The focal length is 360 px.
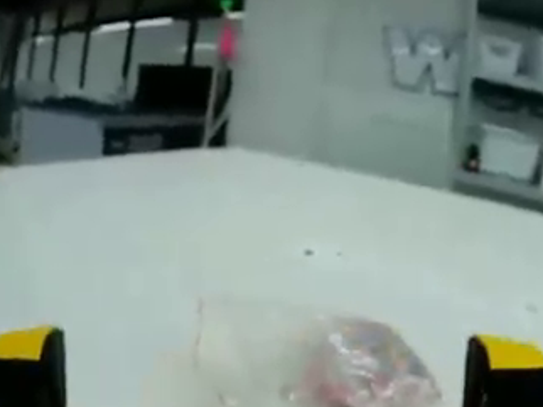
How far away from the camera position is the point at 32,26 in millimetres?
3171

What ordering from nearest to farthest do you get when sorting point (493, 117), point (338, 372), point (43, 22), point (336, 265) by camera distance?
1. point (338, 372)
2. point (336, 265)
3. point (493, 117)
4. point (43, 22)

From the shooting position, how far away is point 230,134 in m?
2.148

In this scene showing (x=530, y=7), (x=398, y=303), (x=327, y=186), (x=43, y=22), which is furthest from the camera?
(x=43, y=22)

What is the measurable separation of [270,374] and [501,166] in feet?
5.090

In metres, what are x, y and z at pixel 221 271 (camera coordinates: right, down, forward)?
(-0.036, 0.050, 0.254)

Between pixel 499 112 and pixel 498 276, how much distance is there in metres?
1.632

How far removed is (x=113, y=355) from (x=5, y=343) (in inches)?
3.01

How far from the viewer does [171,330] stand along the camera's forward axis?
17.6cm

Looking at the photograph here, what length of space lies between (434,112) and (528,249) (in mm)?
1534

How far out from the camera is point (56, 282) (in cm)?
19.1

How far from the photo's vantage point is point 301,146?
6.571 ft

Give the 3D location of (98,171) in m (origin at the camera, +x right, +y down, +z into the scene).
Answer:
(-0.263, -0.045, 0.493)

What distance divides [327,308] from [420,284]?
0.094 m

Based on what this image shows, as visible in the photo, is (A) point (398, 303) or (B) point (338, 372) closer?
(B) point (338, 372)

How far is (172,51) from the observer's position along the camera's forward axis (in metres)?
2.695

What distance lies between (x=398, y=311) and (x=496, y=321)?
0.255 feet

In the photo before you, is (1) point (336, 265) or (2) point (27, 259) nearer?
(2) point (27, 259)

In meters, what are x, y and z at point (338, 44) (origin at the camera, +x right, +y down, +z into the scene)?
(0.380, -0.872, 1.805)

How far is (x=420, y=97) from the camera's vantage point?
5.623 feet

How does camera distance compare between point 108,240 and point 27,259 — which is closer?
point 27,259

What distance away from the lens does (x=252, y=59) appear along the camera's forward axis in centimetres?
200.9

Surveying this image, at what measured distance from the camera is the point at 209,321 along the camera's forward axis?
0.190 meters
